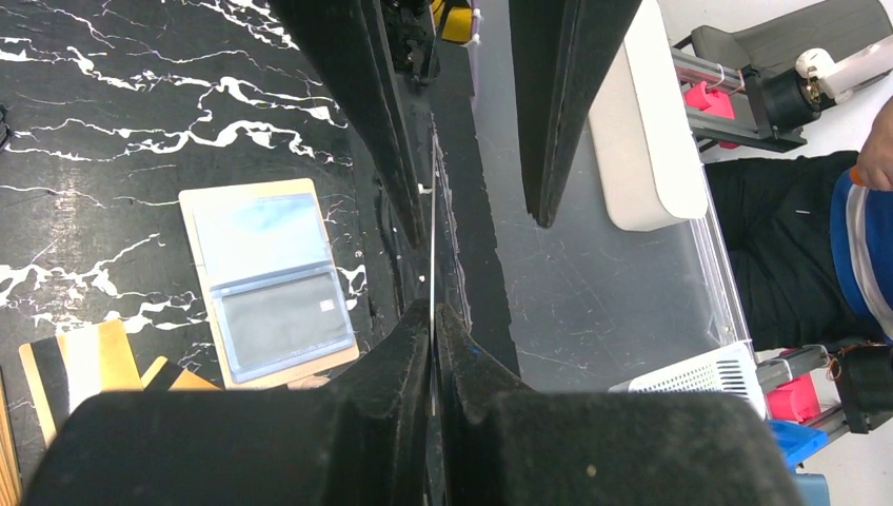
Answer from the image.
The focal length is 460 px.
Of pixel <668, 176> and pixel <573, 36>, pixel <573, 36> is higher.
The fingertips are 24.2 centimetres off the table.
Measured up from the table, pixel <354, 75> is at 29.8 centimetres.
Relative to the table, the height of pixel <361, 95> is 29.5 centimetres.
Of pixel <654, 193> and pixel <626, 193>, pixel <626, 193> is lower.
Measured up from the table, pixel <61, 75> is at 0.0 centimetres.
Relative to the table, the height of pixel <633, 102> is 7.4 centimetres.
